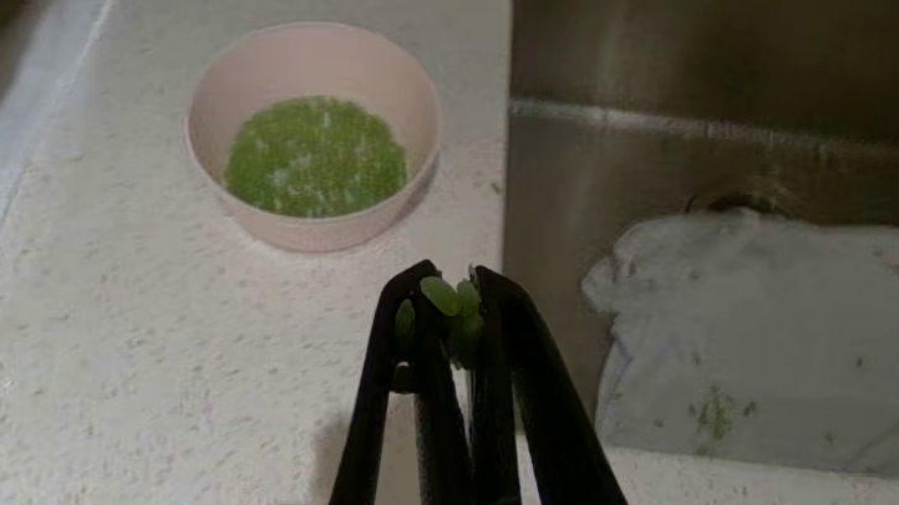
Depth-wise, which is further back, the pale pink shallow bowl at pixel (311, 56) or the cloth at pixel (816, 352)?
the cloth
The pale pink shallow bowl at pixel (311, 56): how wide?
122 mm
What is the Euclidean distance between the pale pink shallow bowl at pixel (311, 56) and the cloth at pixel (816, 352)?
464 mm
